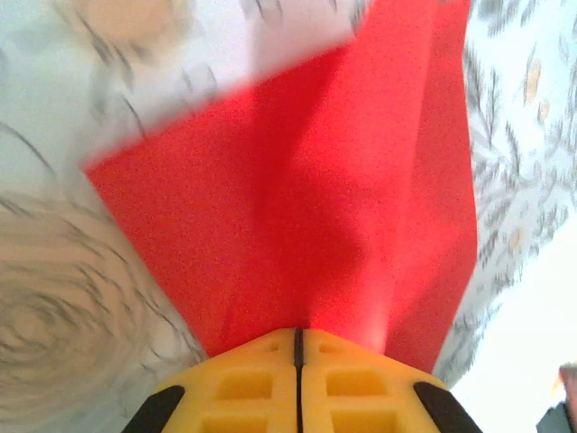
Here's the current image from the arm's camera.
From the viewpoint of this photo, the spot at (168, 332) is 7.3 centimeters away.
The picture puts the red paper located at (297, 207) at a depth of 7.9 centimeters.
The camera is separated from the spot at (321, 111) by 7.6 centimeters.
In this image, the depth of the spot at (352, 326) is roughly 9.8 centimeters.
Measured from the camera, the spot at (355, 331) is 10.0 centimeters away.
